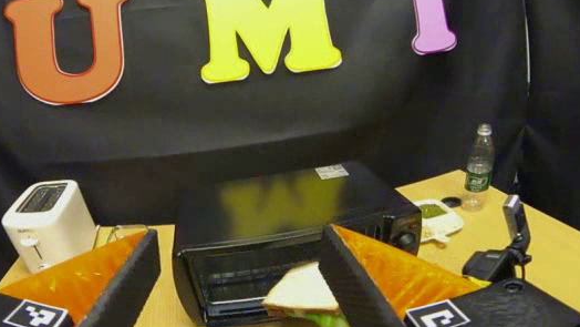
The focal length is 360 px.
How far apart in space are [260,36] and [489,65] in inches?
27.90

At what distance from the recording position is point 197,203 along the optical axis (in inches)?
19.89

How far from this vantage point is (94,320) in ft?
0.258

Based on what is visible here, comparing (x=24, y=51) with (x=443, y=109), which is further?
(x=443, y=109)

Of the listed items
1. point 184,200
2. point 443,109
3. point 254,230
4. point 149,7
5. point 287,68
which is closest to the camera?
point 254,230

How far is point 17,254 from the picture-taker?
0.745m

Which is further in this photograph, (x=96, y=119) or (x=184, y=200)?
(x=96, y=119)

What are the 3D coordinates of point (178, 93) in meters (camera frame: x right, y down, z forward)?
(-0.236, -0.163, 0.708)

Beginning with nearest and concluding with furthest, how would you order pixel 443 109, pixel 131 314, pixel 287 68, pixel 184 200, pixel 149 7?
pixel 131 314
pixel 184 200
pixel 149 7
pixel 287 68
pixel 443 109

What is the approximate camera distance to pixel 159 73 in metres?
0.684

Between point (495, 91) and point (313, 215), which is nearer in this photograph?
point (313, 215)

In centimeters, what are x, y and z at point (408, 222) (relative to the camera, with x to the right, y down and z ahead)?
(15.5, 9.3, 44.2)

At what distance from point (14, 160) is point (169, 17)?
539 mm

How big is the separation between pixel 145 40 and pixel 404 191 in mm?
718

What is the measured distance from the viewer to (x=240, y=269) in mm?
537

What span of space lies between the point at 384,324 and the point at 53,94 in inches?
30.95

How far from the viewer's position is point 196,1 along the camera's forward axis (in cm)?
65.7

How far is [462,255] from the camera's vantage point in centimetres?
58.1

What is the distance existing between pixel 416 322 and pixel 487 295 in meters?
0.024

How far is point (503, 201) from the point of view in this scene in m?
0.714

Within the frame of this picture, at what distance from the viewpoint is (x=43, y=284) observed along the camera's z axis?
0.293ft

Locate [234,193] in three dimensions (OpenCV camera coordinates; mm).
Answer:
(-83, 53, 532)

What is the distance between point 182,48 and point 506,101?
0.985 metres
